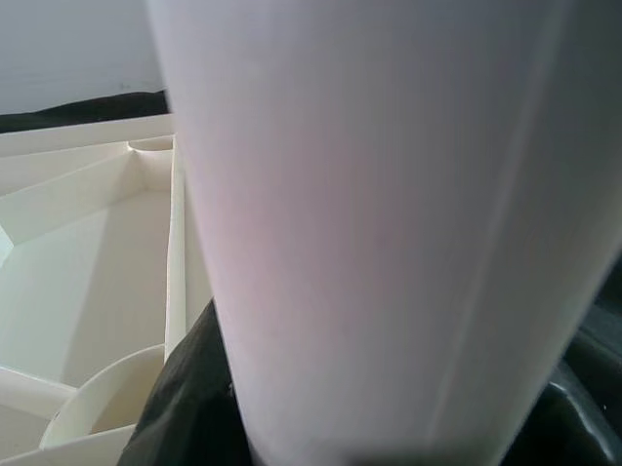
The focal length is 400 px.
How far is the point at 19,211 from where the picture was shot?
10.18 inches

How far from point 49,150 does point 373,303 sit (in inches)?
13.02

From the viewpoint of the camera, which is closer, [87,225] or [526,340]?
[526,340]

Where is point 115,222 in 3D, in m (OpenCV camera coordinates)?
(-0.130, -0.007, 0.261)

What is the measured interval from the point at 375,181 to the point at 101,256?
23.2cm

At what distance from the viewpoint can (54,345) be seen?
0.174 metres

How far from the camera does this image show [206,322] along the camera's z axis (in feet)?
0.226

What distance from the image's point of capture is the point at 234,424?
0.206 feet

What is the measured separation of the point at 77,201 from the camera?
0.273 m

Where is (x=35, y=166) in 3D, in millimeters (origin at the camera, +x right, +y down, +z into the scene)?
(-203, -49, 289)

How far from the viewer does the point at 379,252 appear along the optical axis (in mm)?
44

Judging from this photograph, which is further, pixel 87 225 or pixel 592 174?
pixel 87 225

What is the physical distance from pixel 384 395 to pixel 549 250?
0.028 metres

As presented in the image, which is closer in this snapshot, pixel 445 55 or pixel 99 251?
pixel 445 55

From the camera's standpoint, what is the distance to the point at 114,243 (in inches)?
9.56

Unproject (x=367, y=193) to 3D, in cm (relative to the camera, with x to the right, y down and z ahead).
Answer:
(0.6, -0.4, 4.2)

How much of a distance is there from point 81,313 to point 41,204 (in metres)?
0.117

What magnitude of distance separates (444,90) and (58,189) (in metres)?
0.301

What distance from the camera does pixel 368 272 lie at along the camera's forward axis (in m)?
0.046

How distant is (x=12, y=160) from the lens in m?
0.293
